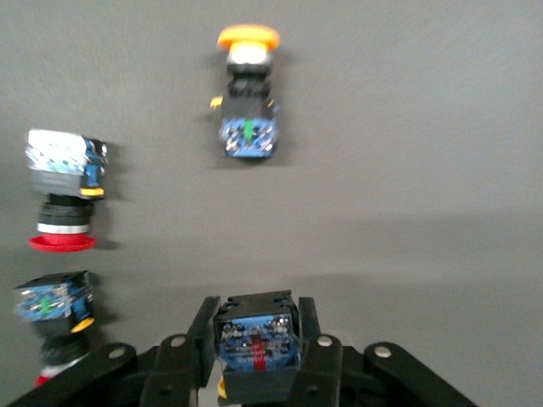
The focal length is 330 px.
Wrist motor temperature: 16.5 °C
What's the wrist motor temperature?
16.5 °C
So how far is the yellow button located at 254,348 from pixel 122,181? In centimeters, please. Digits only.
16.0
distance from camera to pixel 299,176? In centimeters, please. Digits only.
23.9
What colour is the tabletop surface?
The surface is grey.
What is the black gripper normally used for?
It is used for grasping and holding objects.
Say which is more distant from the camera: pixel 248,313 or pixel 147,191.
pixel 147,191
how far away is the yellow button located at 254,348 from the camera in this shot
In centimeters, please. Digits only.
14.2
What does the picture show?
A black gripper is around one push-button switch on a grey surface, with other push-button switches with red and yellow caps lying nearby.
